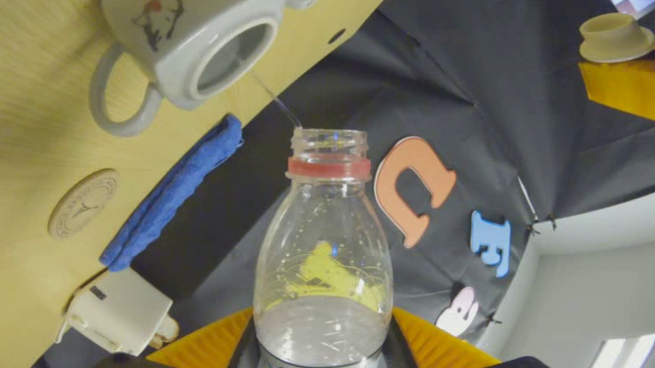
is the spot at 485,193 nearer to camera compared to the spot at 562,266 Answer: yes
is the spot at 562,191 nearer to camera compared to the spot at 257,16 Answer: no
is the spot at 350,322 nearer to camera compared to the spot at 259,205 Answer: yes
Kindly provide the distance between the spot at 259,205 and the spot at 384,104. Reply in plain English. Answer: It comes to 0.557m.
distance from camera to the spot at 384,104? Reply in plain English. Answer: I'd say 0.913m.
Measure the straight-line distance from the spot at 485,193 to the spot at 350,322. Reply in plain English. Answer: I'd say 1.256m.
